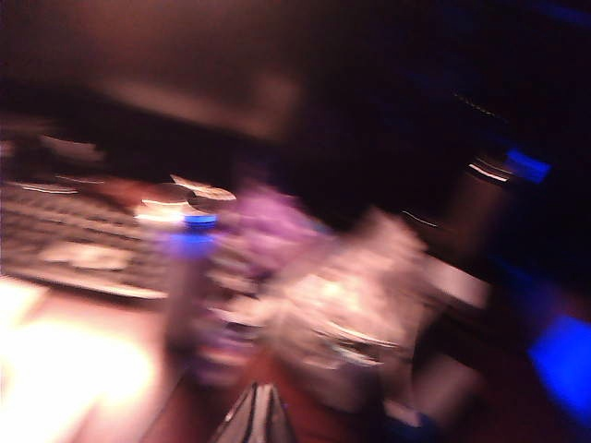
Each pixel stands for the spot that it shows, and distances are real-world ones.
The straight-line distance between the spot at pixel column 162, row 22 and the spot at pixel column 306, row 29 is 21.3 cm.
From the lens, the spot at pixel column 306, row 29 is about 63.6 cm away.
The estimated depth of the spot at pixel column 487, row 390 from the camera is 56.1 cm.
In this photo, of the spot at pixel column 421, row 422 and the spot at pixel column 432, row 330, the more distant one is the spot at pixel column 432, row 330.
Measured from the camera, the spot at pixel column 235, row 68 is 66.6 cm away.
